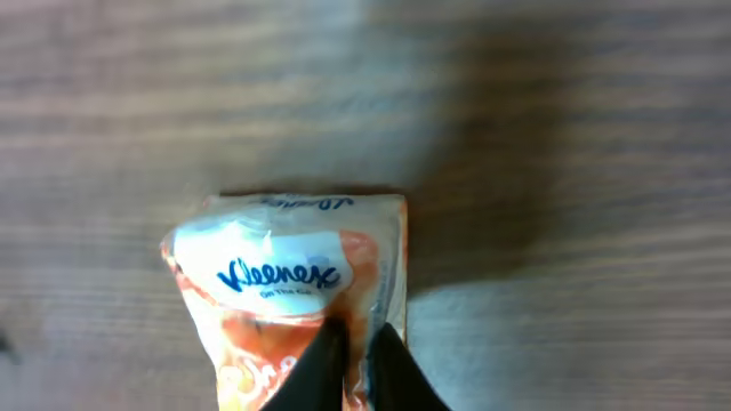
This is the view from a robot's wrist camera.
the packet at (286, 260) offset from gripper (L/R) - left 1.6 cm
